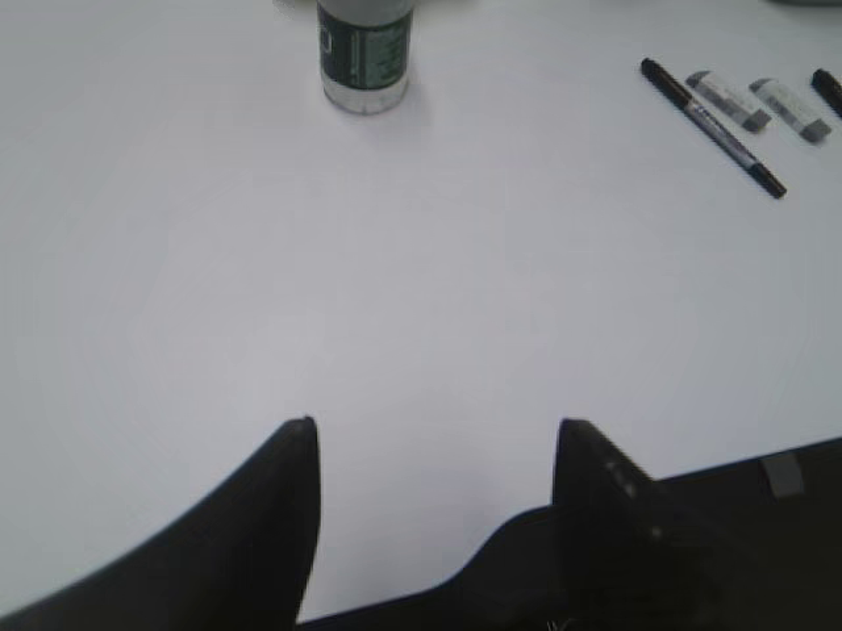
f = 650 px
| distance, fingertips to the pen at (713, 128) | 0.421 metres |
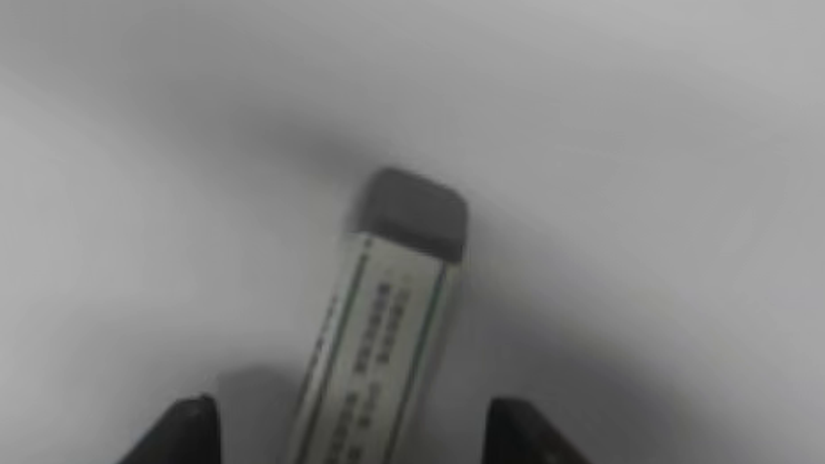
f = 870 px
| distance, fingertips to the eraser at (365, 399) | 0.008 metres |
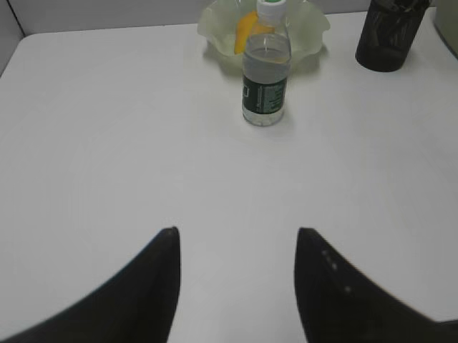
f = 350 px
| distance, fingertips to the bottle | 0.337 metres |
